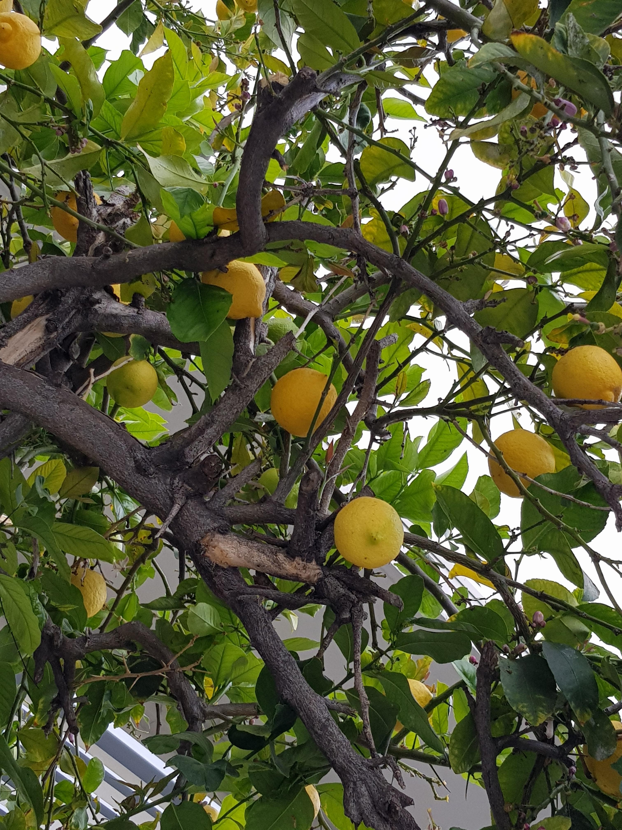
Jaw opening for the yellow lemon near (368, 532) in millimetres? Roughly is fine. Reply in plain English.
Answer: It measures about 64 mm.
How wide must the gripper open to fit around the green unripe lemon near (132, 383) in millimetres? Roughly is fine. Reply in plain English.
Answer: Looks like 62 mm.
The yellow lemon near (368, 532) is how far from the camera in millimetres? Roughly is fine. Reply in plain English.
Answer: The depth is 818 mm.
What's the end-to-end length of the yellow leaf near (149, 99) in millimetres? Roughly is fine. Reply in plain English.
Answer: I'd guess 96 mm.
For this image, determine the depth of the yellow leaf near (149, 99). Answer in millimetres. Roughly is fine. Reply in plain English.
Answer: Maybe 947 mm.
